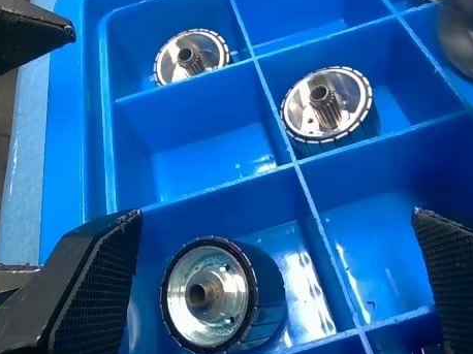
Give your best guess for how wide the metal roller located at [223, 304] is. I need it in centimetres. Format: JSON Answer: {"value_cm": 3.8}
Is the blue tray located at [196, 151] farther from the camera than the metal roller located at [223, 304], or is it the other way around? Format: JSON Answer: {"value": "blue tray"}
